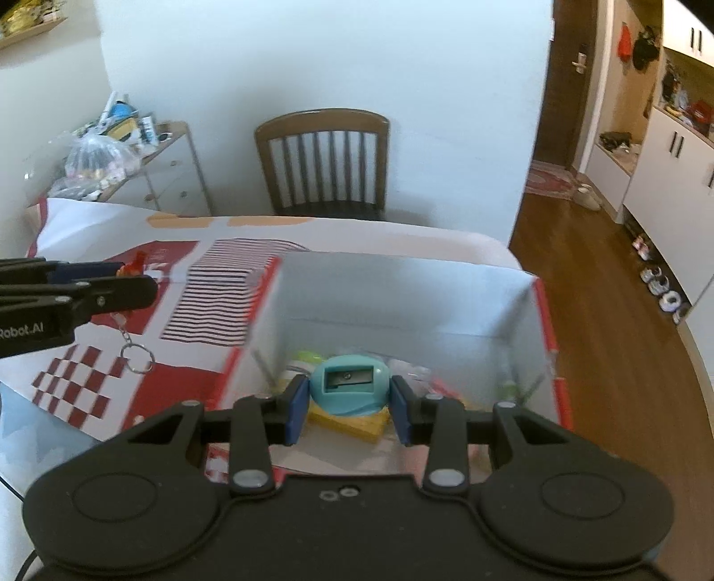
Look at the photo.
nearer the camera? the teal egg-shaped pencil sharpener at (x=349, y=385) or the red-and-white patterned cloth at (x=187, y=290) The nearer to the camera, of the teal egg-shaped pencil sharpener at (x=349, y=385) and the red-and-white patterned cloth at (x=187, y=290), is the teal egg-shaped pencil sharpener.
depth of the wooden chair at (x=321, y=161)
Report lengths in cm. Measured from the camera, the wooden chair at (x=321, y=161) is 111.7 cm away.
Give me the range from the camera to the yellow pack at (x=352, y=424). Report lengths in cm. From the viewpoint of this photo, the yellow pack at (x=352, y=424) is 29.4 cm away.
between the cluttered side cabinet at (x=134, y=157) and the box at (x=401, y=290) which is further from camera Between the cluttered side cabinet at (x=134, y=157) and the box at (x=401, y=290), the greater distance from the camera belongs to the cluttered side cabinet.
